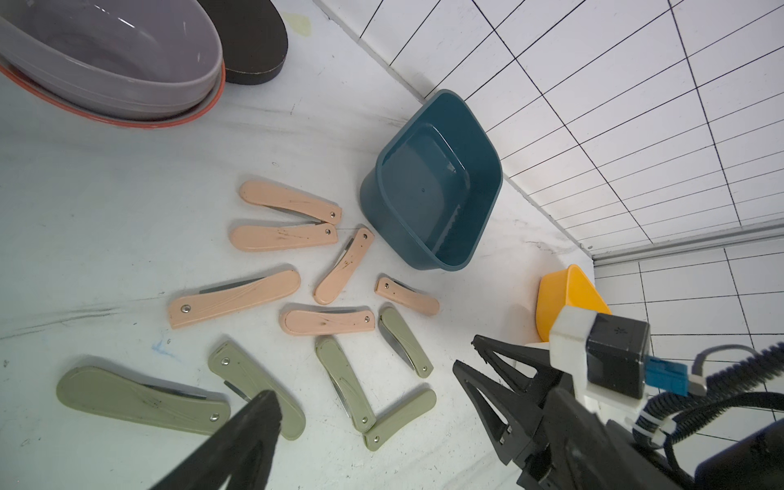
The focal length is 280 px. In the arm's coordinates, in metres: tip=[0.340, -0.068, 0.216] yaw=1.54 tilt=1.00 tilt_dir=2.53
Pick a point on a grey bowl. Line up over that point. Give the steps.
Grey bowl: at (129, 58)
Spot straight below the gripper: (260, 366)
Error right in the image: about -0.125 m
Error up in the image: about 0.208 m
Image right, in the arm's axes = (cos(yaw), sin(yaw)) = (cos(1.54), sin(1.54)) = (0.031, 1.000)
Image up, in the arm's axes = (-sin(yaw), cos(yaw)) = (-1.000, 0.031)
Move = error right * image right + error up * image up = -0.125 * (0.031, 1.000) + 0.208 * (-1.000, 0.031) = (-0.212, -0.119) m
Target = tip + move = (0.340, -0.068) + (-0.212, -0.119) = (0.128, -0.187) m
Distance to move = sqrt((-0.212)^2 + (-0.119)^2) = 0.243 m
Already lined up (within 0.02 m)? 0.243 >= 0.02, so no
